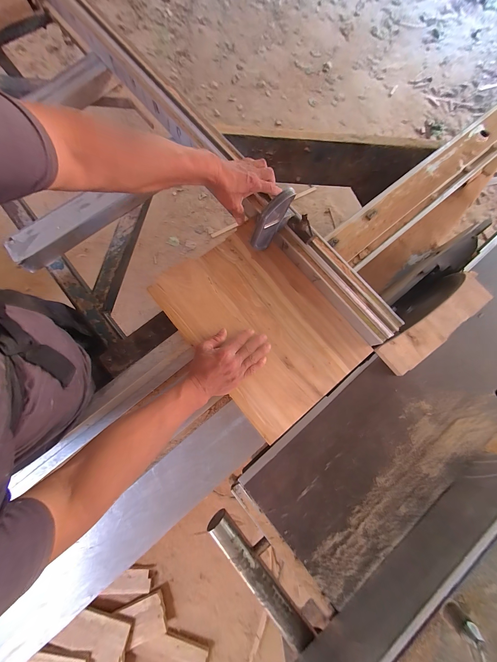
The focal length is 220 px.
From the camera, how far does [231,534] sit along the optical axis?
441mm

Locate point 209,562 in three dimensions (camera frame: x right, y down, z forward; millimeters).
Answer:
(-195, 1152, 1071)

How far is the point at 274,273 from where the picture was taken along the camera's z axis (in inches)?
19.68

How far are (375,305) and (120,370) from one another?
55.2cm

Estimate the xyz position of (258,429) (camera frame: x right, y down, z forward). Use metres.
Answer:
(0.021, 0.198, 0.437)

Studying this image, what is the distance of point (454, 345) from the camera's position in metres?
0.512

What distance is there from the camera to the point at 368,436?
45.5 cm

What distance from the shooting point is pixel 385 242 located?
2.061 feet

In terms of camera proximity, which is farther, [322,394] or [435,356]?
[435,356]

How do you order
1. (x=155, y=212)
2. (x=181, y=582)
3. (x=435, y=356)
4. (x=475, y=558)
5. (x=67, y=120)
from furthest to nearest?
(x=155, y=212)
(x=181, y=582)
(x=435, y=356)
(x=475, y=558)
(x=67, y=120)

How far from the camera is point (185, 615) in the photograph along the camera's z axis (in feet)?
3.293

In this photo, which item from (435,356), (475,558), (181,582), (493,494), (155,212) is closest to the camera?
(475,558)

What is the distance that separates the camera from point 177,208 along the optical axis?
1.539m

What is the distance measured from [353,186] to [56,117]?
1340 millimetres

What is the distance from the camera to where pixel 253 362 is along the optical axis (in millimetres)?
440

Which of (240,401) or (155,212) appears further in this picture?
(155,212)

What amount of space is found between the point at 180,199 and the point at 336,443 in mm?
1751

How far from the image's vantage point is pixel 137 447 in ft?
1.025

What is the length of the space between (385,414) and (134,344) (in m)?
0.563

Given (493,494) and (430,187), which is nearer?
(493,494)

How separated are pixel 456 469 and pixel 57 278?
1.003m

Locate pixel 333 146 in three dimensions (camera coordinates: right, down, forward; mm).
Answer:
(389, -843, 1014)

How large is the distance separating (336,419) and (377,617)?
30.4 cm
